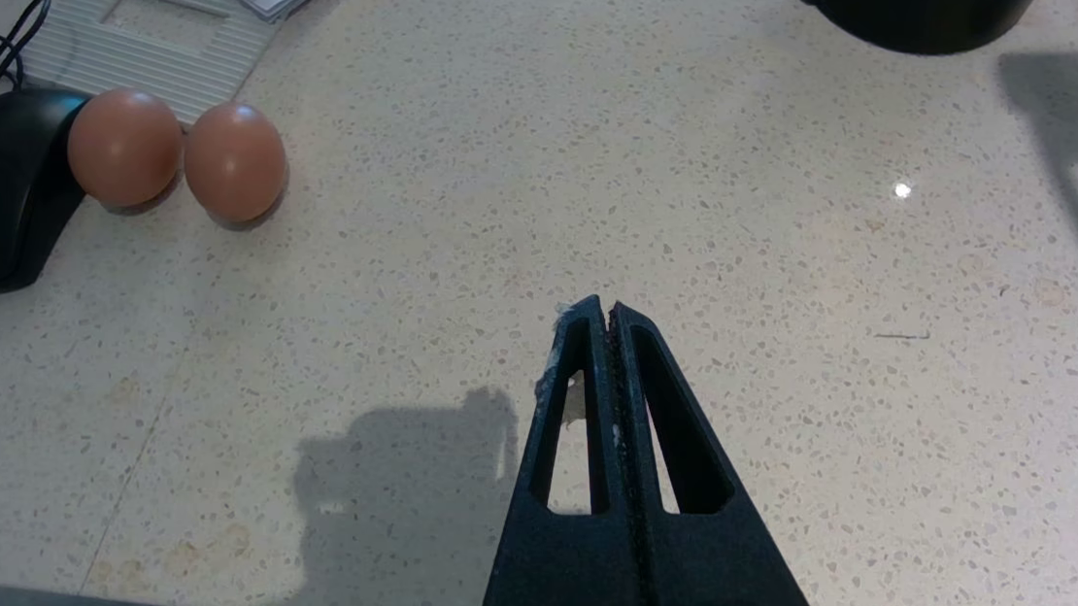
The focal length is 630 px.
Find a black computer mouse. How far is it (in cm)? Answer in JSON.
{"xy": [5, 195], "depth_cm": 29.7}
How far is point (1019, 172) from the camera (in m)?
0.328
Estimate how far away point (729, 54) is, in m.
0.358
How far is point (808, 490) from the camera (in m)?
0.272
